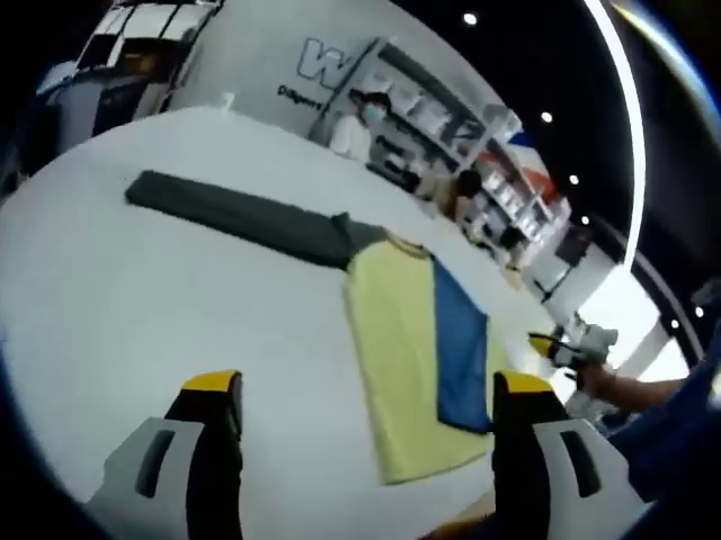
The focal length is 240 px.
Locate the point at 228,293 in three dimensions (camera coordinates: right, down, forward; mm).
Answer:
(-117, 19, 179)

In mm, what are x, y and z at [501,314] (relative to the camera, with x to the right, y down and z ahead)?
(274, 89, 424)

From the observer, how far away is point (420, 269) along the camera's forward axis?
0.376m

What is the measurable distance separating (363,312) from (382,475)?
0.160 m

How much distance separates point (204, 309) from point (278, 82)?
7.569 ft

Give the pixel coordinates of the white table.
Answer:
(136,304)

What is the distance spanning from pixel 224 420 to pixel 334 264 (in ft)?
0.763

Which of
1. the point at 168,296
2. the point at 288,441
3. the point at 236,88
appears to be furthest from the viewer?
the point at 236,88

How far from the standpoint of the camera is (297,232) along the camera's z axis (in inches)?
11.26

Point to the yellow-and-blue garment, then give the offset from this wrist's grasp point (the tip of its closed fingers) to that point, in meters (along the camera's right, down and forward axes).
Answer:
(417, 349), offset (0.057, 0.034, 0.117)

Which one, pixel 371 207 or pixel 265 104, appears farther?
pixel 265 104

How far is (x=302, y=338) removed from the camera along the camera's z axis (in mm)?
187

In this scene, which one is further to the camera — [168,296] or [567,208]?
[567,208]

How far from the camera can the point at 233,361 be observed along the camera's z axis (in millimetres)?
142

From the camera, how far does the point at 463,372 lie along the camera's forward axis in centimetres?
24.4

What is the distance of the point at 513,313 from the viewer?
463 millimetres

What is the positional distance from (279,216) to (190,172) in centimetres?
17.1

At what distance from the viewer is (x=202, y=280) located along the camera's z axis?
17.1 cm

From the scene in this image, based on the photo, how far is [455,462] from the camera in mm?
152
